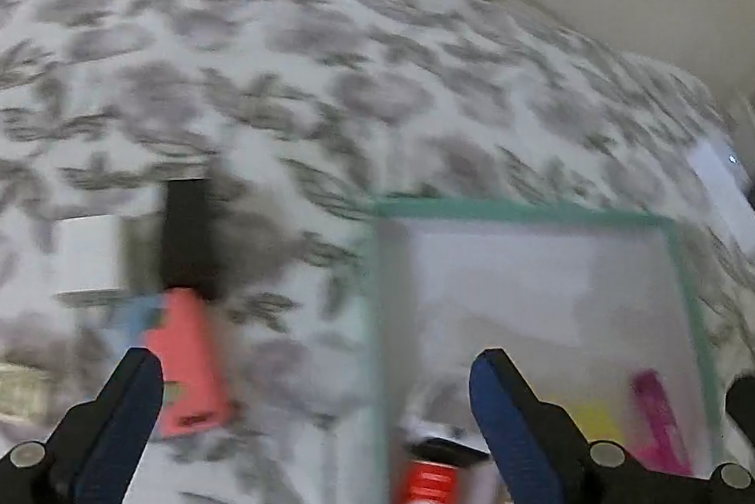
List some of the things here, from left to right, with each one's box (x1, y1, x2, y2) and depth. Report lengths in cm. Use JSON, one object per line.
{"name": "white cube", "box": [54, 215, 129, 304], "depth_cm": 22.2}
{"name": "blue object", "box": [119, 293, 164, 348], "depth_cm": 22.1}
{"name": "red toy", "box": [142, 288, 230, 437], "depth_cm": 20.5}
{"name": "magenta marker", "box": [632, 369, 693, 476], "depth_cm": 19.9}

